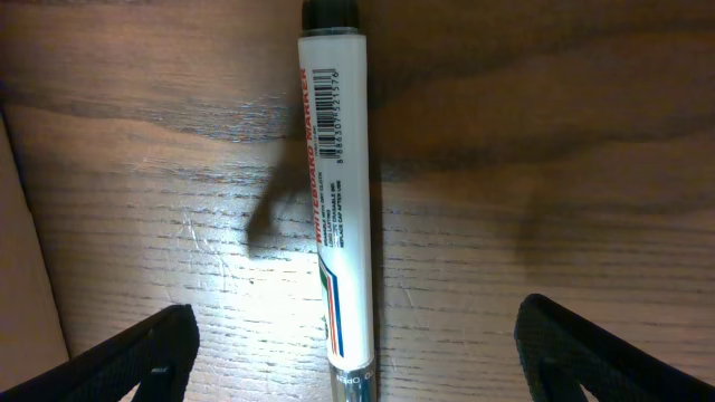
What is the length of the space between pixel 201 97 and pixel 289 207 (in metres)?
0.04

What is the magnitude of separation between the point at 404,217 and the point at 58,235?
119 millimetres

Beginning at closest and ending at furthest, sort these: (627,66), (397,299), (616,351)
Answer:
1. (616,351)
2. (627,66)
3. (397,299)

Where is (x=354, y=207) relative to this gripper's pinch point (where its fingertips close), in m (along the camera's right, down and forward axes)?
(0.000, -0.033, -0.004)

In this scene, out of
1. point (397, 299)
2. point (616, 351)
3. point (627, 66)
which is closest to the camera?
point (616, 351)

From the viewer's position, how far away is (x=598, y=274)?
0.10m

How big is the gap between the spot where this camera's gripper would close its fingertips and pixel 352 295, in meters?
0.01

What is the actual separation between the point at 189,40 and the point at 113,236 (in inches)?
2.78

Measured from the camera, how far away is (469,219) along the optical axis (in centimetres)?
10.4

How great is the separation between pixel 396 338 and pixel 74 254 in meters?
0.12

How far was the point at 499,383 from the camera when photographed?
0.401ft

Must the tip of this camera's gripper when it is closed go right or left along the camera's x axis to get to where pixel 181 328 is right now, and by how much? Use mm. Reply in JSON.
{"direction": "left", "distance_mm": 40}

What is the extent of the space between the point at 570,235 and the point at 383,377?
78 mm

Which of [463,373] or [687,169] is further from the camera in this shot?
[463,373]

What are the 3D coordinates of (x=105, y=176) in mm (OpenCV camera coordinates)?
(-79, -7, 114)

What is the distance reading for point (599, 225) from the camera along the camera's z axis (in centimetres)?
10.0

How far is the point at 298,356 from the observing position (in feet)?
0.42

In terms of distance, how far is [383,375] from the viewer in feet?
0.42

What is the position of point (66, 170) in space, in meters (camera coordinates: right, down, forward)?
(-0.092, -0.009, 0.115)

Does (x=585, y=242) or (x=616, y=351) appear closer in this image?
(x=616, y=351)

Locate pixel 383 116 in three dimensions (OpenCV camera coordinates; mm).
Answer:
(8, -22, 98)

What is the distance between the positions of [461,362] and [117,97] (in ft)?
0.45

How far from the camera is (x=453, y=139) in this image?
9.7cm

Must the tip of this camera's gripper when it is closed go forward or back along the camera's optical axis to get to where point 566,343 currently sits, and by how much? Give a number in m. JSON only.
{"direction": "back", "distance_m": 0.018}

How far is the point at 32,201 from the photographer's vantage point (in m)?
0.12

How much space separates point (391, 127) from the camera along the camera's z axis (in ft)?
0.32
